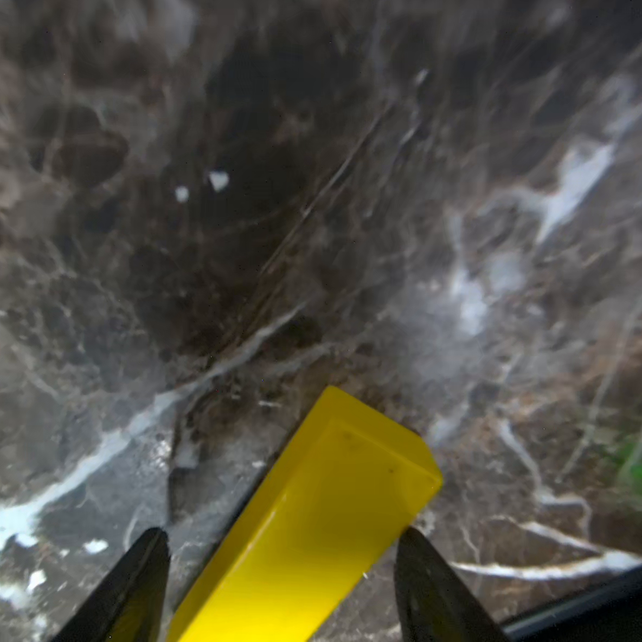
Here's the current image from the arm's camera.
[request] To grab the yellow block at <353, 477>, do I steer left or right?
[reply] right
